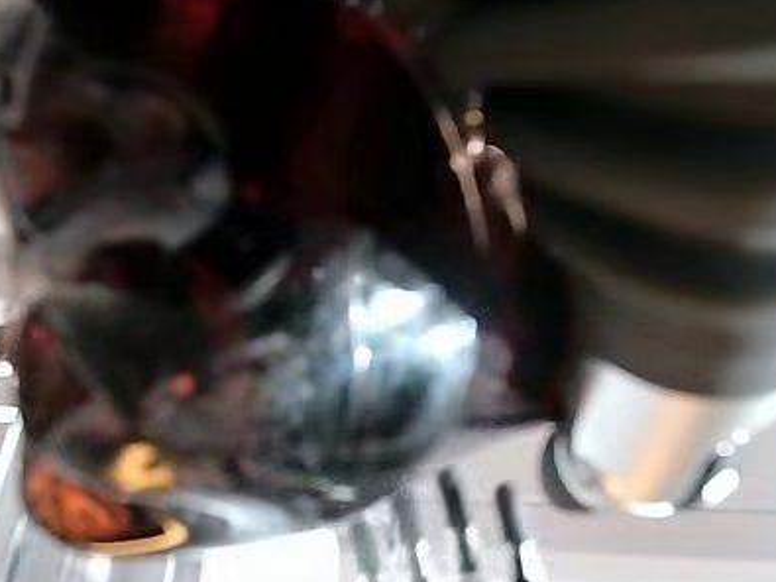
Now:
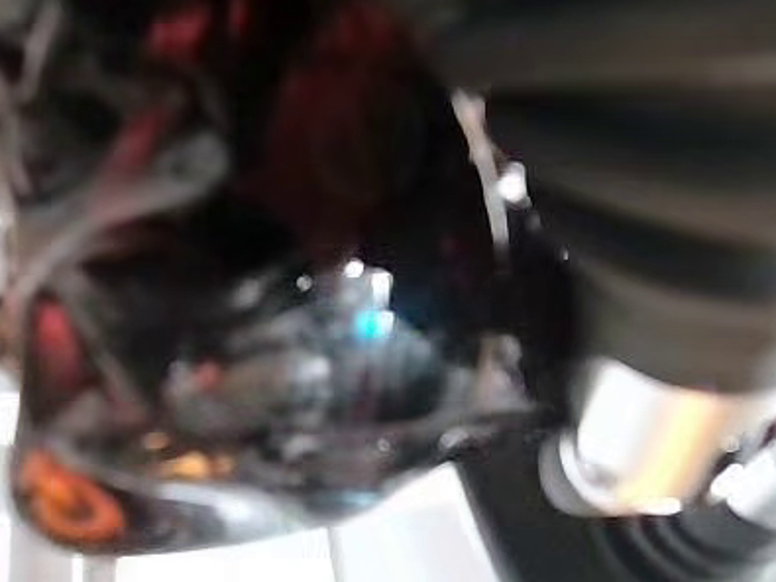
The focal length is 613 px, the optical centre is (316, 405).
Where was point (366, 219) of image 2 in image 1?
moved
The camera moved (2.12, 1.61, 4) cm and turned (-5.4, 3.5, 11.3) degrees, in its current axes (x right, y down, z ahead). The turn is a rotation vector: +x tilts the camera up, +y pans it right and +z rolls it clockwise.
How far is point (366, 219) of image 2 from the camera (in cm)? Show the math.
Same point in image 1: it moved, so can't triangulate
Depth by eye ≈ 8.3 cm
